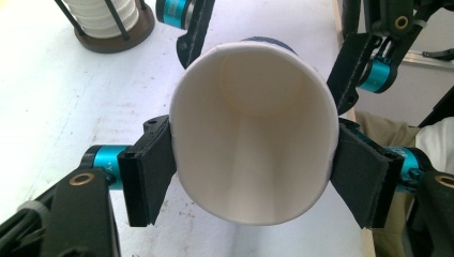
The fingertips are eleven centimetres off the table.
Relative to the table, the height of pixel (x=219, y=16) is zero centimetres.
